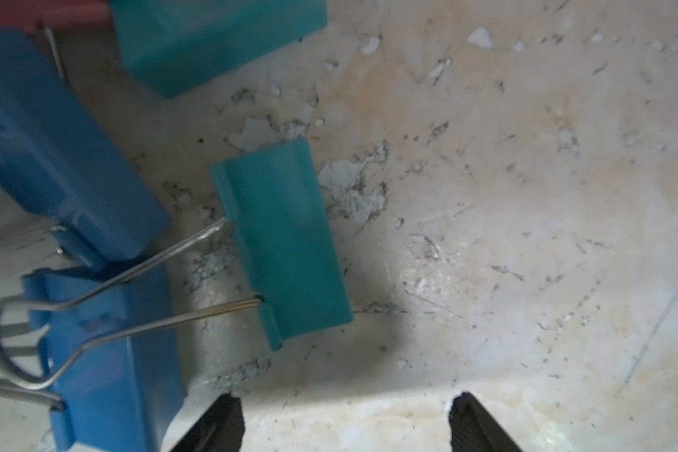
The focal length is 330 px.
(1) Does the blue binder clip near <112, 361> lie closer than 3.6 centimetres to the tips of the claw? Answer yes or no.
Solution: no
(2) how do i move the hand so it points straight at the teal binder clip near <283, 245>, left/right and up/down
Report lengths in centimetres. Roughly is fine. Say it as you would aloud.
Solution: left: two centimetres / up: four centimetres
(3) What forward distance along the gripper's axis separates the fingertips from the teal binder clip near <283, 245> (centimetres)? Roughly is fine. Say it as you would aloud.
Solution: two centimetres
